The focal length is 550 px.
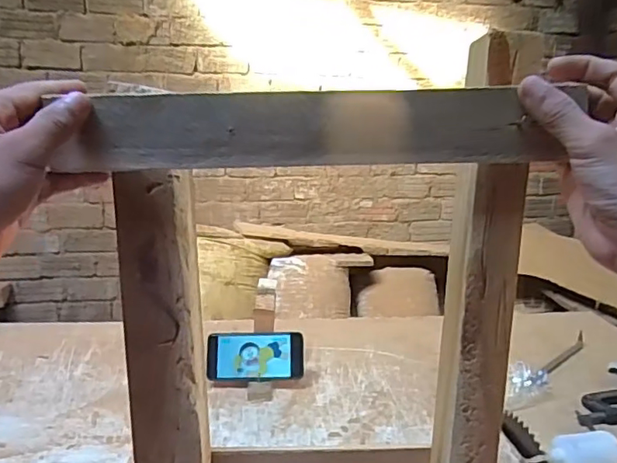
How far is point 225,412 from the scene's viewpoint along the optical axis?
0.849 meters

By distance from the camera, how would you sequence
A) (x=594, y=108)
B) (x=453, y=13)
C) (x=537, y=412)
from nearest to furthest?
(x=594, y=108) → (x=537, y=412) → (x=453, y=13)

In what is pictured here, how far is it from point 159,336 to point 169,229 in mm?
66

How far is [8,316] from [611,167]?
1.986m

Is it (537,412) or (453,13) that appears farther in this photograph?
(453,13)

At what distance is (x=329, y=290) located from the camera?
1824mm

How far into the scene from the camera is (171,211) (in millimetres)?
329

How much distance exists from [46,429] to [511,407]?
0.713m

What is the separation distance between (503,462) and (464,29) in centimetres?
180.3

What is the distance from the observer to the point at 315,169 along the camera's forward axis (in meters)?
2.043

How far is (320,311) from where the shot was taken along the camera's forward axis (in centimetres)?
179.2

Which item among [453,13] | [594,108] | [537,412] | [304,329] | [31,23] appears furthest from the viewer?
[453,13]

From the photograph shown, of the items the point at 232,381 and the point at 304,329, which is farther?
the point at 304,329

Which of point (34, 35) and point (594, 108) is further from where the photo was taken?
point (34, 35)

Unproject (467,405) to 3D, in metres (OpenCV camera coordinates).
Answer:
(0.099, 0.109, 0.342)

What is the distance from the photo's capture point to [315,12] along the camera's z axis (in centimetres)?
200.9

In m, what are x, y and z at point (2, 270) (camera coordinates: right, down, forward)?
(-1.013, 0.130, 1.814)

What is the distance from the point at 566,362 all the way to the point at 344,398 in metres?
0.441

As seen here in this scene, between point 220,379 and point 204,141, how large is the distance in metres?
0.678

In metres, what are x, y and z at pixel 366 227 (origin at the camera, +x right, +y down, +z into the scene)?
(0.226, -0.016, 2.132)

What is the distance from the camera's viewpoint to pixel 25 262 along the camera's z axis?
1.873 m

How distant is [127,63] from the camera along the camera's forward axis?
187.6cm

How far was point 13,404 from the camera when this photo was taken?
832mm
